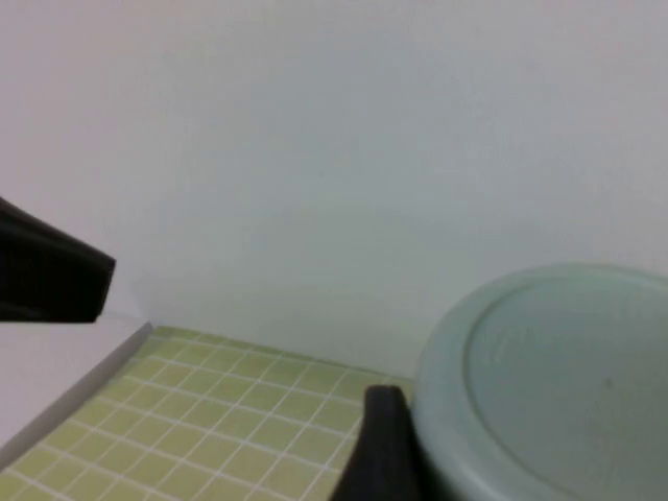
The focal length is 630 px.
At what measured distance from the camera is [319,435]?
2.001ft

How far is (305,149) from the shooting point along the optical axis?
533 millimetres

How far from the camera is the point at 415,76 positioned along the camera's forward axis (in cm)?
43.8

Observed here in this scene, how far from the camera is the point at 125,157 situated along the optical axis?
0.67 m

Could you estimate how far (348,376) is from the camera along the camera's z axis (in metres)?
0.68

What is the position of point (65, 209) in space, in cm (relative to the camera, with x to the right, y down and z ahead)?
(-32.3, -6.2, 78.8)

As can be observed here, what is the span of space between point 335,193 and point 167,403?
34.5cm

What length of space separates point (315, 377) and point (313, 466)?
12.9cm

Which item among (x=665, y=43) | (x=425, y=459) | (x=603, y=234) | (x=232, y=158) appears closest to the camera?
(x=425, y=459)

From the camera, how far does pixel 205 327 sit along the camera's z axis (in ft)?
2.54

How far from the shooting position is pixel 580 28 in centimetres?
36.4

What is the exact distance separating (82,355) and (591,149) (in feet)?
2.32

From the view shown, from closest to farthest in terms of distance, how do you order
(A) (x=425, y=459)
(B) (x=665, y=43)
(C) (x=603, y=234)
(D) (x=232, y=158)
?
1. (A) (x=425, y=459)
2. (B) (x=665, y=43)
3. (C) (x=603, y=234)
4. (D) (x=232, y=158)

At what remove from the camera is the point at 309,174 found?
544 millimetres

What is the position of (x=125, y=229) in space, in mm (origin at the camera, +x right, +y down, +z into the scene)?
(-236, -36, 746)

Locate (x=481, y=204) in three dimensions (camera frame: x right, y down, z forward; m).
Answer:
(0.115, -0.041, 0.467)

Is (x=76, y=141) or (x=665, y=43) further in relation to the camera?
(x=76, y=141)

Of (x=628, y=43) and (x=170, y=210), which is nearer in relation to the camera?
(x=628, y=43)

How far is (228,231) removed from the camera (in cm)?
64.9

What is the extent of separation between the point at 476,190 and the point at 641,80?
132 millimetres

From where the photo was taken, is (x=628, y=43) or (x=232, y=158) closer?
(x=628, y=43)

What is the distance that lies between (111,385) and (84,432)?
0.08m

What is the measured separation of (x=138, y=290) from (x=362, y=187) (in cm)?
41.0
